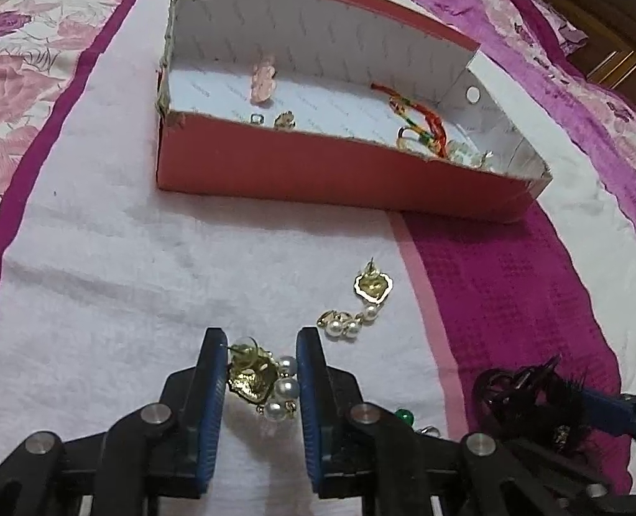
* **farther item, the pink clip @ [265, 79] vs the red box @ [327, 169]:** The pink clip
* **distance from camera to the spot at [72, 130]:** 175 millimeters
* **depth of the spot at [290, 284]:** 167 millimeters
